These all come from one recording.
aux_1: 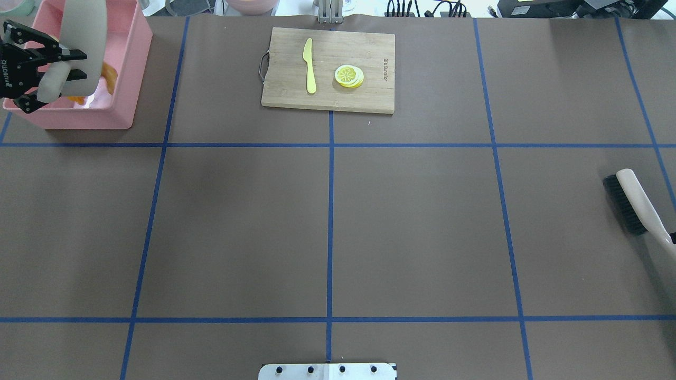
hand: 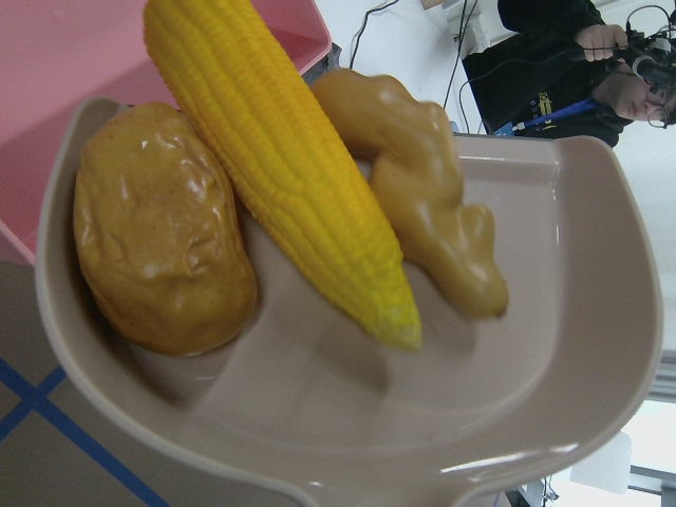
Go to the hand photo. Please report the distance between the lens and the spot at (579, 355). 0.204 meters
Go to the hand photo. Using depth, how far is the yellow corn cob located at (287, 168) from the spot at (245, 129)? 0.020 meters
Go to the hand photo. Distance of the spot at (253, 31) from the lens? 0.174 meters
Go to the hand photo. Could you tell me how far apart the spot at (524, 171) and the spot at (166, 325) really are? 0.176 meters
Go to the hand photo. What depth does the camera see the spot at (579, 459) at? 0.180 meters
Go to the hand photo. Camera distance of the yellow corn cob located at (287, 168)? 0.174 meters
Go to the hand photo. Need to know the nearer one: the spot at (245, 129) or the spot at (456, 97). The spot at (245, 129)
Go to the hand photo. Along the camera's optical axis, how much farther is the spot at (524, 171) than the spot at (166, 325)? 0.074 meters
